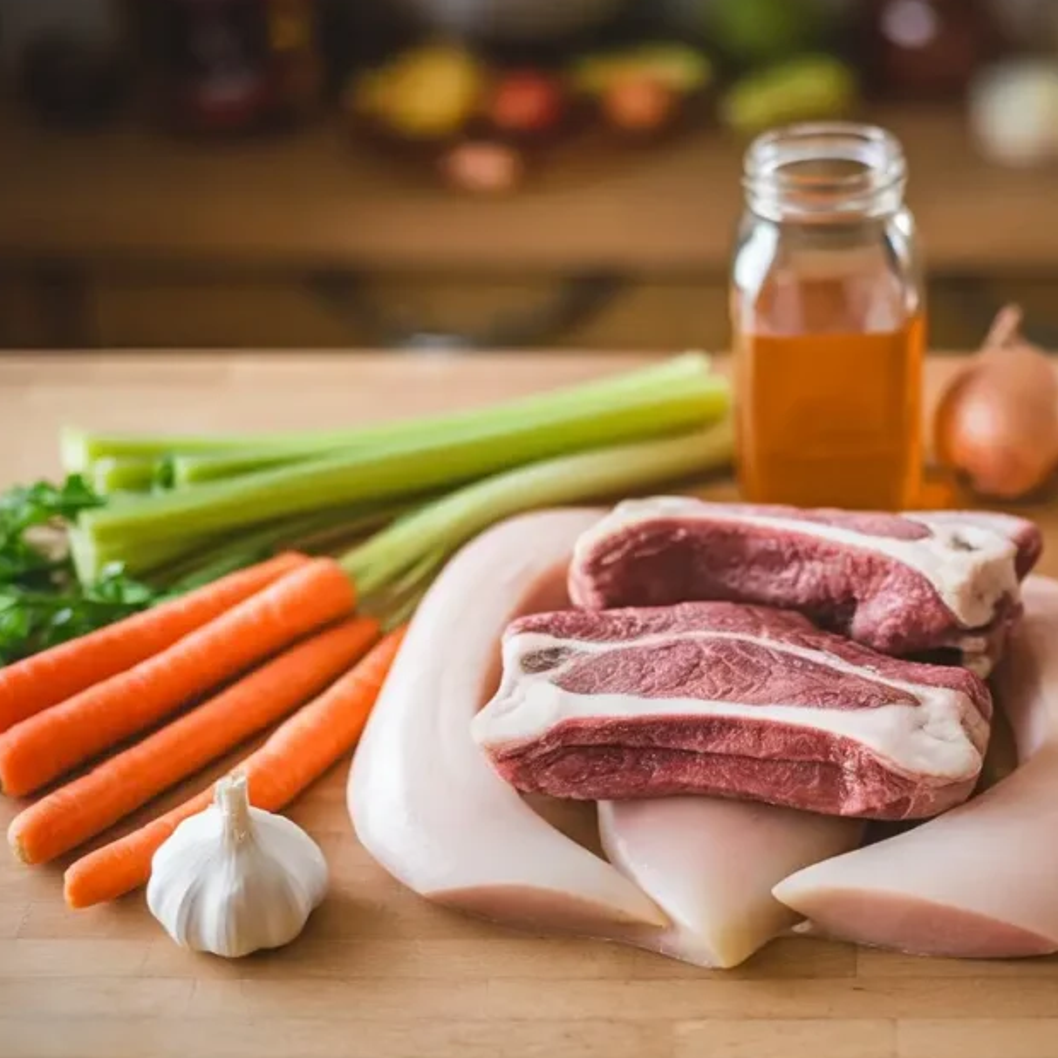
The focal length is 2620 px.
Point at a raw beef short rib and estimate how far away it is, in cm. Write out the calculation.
Pixel: (731, 712)
Endpoints: (497, 695), (987, 736)
Apparent span = √((987 - 497)² + (736 - 695)²) = 492 px
Real span ≈ 15.5 cm
Depth = focal length × real span / apparent span = 2620 × 15.5 / 492 = 82.5 cm
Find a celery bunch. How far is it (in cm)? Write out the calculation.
Pixel: (367, 459)
Endpoints: (79, 523), (724, 393)
Apparent span = √((724 - 79)² + (523 - 393)²) = 658 px
Real span ≈ 25.5 cm
Depth = focal length × real span / apparent span = 2620 × 25.5 / 658 = 101.5 cm
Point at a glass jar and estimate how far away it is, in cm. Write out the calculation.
Pixel: (830, 323)
Endpoints: (823, 123), (833, 504)
Apparent span = √((833 - 823)² + (504 - 123)²) = 381 px
Real span ≈ 14.1 cm
Depth = focal length × real span / apparent span = 2620 × 14.1 / 381 = 97.0 cm
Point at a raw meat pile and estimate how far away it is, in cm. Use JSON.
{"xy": [768, 736], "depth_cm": 81.8}
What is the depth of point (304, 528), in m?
1.001
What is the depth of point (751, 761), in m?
0.823
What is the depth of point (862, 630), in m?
0.876
